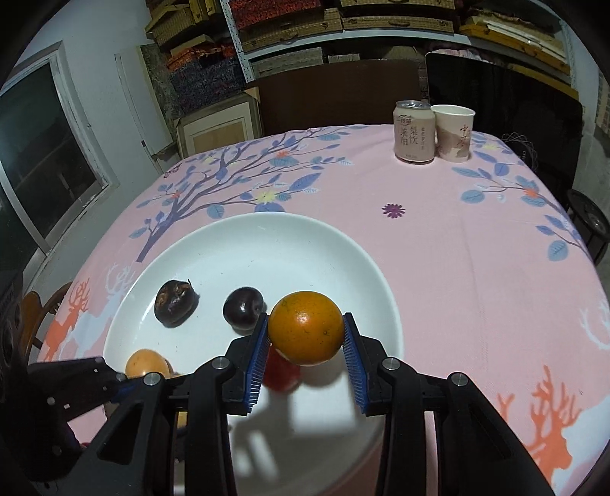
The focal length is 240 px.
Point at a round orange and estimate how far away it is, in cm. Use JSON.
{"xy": [305, 331], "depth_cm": 10.1}
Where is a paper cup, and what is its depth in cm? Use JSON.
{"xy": [454, 121], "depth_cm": 24.4}
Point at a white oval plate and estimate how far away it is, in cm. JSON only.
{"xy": [297, 443], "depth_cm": 11.4}
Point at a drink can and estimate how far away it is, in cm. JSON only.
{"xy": [414, 118], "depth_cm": 25.6}
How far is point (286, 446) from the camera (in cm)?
11.3
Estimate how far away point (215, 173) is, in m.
0.431
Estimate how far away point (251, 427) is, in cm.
12.6
